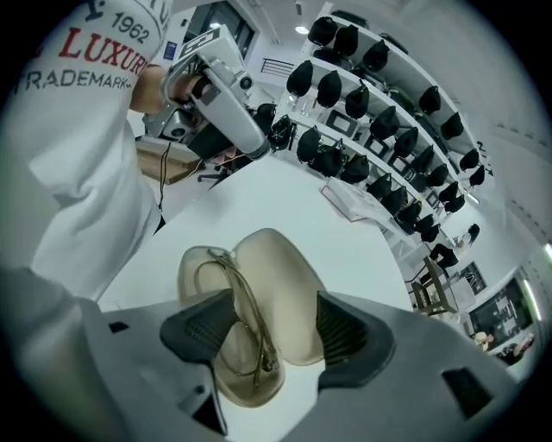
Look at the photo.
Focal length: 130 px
Between the spot at pixel (303,116) and the spot at pixel (177,204), the greater distance from the camera belongs to the spot at pixel (177,204).
Between the spot at pixel (349,111) and the spot at pixel (198,115), the greater distance from the camera belongs to the spot at pixel (349,111).
Between the spot at pixel (388,168) and the spot at pixel (208,114), the greater distance from the camera belongs to the spot at pixel (388,168).
